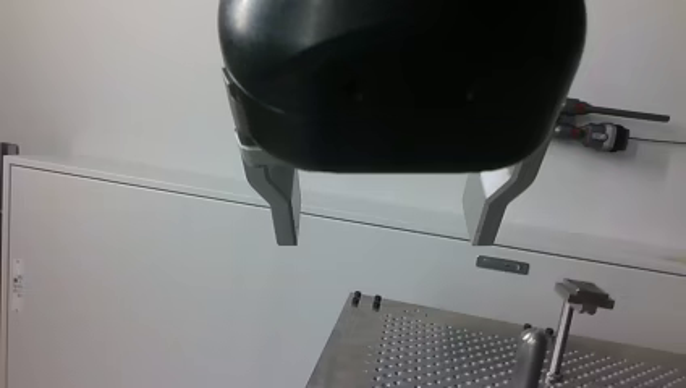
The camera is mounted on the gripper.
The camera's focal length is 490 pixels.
(1) Find the difference in distance from the camera, the surface at column 620, row 206 versus the surface at column 576, row 272.
Solution: 0.21 metres
(2) How far does the camera sit from the surface at column 194, row 67?
Solution: 1.46 metres
(3) How much distance separates the camera from the surface at column 83, row 96?
Solution: 1.53 metres
(4) quick check: the surface at column 342, row 359 or the surface at column 429, row 264 closer to cam?
Solution: The surface at column 342, row 359
(5) From where this photo was taken, how far away is the surface at column 99, row 144?
Solution: 1.54 metres
